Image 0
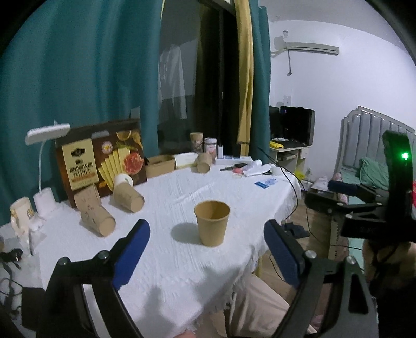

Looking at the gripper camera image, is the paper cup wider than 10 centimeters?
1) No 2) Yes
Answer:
1
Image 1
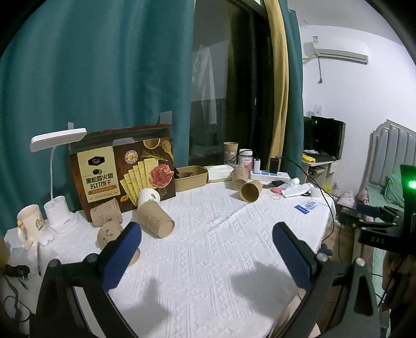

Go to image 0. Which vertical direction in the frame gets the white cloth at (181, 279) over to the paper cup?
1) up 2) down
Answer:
1
